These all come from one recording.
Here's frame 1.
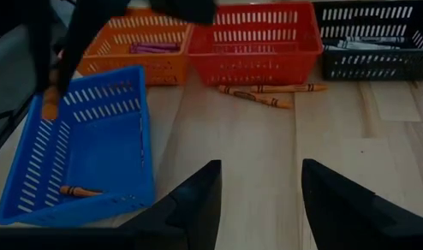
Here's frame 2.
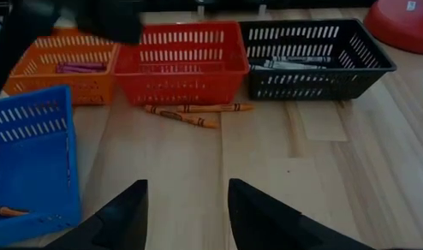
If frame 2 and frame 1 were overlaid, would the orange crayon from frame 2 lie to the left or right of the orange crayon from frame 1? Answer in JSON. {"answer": "left"}
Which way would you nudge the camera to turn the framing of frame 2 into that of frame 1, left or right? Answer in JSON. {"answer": "left"}
